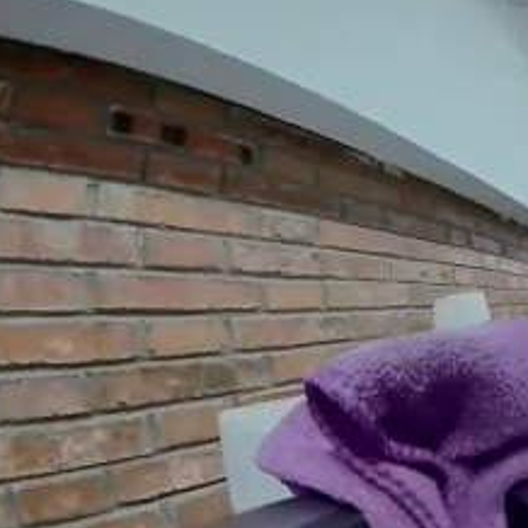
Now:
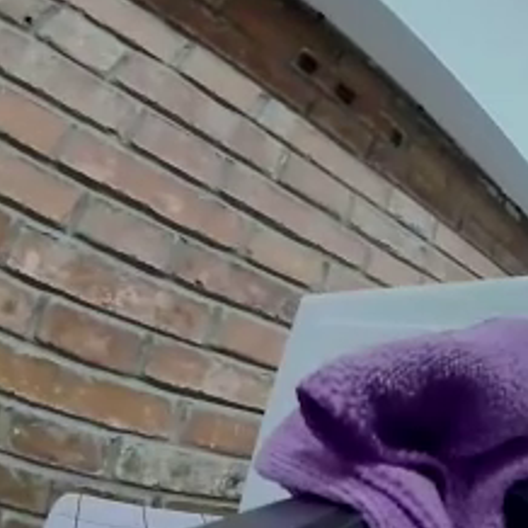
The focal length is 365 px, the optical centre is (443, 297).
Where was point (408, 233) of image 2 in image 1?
[292, 248]
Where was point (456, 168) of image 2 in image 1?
[320, 154]
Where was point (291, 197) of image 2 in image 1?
[164, 275]
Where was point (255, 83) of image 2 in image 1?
[78, 176]
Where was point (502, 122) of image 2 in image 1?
[350, 101]
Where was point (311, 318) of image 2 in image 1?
[232, 435]
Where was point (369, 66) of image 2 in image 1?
[189, 90]
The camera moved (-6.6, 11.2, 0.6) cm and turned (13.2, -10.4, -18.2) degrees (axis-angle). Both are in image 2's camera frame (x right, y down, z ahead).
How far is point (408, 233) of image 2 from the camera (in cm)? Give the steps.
Same point in image 1: (292, 248)
Lens distortion: too large to triangulate
Estimated depth ≈ 63.4 cm
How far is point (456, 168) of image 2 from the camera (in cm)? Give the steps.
Same point in image 1: (320, 154)
Lens distortion: too large to triangulate
Estimated depth ≈ 74.0 cm
